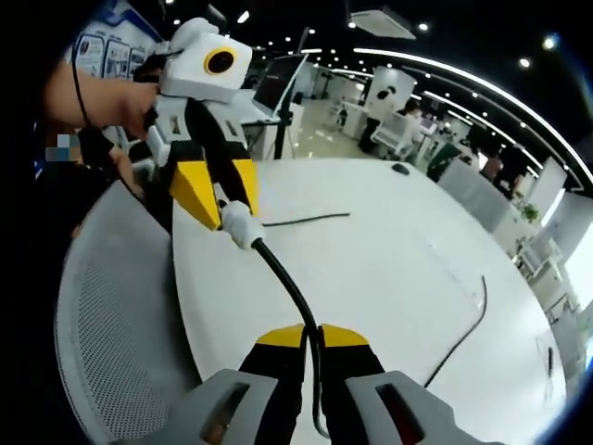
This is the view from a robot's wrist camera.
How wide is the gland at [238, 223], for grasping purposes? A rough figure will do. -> 2 cm.
